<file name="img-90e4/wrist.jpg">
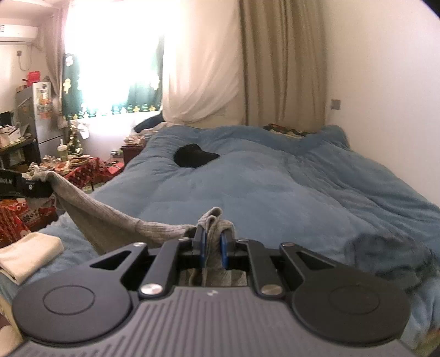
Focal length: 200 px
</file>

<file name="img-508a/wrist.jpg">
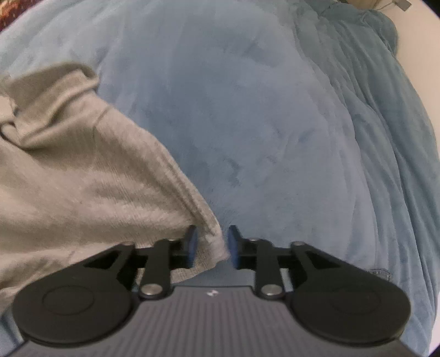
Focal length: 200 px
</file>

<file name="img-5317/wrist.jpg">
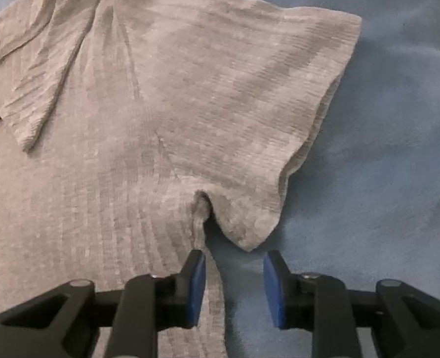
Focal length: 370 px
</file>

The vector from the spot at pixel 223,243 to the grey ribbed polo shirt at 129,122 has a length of 3.8 inches.
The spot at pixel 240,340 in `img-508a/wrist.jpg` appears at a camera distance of 1.4 inches.
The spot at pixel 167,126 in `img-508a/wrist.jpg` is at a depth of 7.6 inches.
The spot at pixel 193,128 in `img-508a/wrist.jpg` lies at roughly 7.8 inches from the camera.
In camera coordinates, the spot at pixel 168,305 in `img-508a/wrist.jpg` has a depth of 1.9 inches.
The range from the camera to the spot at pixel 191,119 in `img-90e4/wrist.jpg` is 69.4 inches.
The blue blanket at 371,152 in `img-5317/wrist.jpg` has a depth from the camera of 7.0 inches.
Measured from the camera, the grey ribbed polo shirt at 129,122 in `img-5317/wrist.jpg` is 8.9 inches away.
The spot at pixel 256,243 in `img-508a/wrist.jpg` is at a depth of 3.9 inches.
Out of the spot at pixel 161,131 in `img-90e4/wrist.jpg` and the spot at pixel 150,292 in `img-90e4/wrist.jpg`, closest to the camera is the spot at pixel 150,292 in `img-90e4/wrist.jpg`.
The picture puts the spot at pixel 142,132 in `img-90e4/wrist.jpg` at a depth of 67.1 inches.
